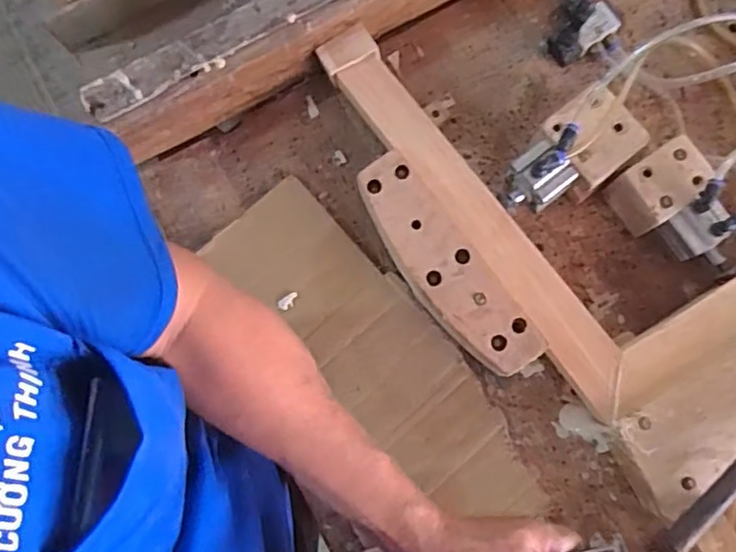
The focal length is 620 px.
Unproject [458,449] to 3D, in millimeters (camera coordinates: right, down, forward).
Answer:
(93, 178, 630)

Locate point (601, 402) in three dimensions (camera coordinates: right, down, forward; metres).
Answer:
(0.225, 0.122, 0.587)

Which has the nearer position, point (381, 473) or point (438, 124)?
point (381, 473)

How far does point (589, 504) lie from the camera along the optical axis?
62.1 centimetres

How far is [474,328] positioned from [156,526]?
357 millimetres

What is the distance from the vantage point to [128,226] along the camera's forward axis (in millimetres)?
356

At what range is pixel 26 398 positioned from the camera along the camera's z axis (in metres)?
0.24

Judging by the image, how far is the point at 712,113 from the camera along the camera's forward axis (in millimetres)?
672

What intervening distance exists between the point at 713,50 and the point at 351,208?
0.45 m

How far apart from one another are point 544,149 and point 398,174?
148 millimetres

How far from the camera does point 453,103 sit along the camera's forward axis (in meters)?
0.69

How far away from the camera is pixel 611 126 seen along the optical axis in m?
0.61

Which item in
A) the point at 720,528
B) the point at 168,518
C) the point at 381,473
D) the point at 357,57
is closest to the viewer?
the point at 168,518

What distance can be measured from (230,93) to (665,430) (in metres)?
0.55

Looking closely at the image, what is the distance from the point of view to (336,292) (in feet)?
2.17

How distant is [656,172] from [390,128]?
10.57 inches

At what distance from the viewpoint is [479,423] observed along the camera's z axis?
2.080ft

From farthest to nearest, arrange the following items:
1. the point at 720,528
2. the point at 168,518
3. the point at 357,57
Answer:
the point at 357,57 > the point at 720,528 > the point at 168,518

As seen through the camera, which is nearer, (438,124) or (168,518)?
(168,518)

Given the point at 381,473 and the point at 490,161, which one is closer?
the point at 381,473

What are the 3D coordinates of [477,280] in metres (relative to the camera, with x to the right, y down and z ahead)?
(0.106, 0.005, 0.595)

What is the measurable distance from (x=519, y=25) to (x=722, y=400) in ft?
1.47

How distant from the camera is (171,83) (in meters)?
0.62
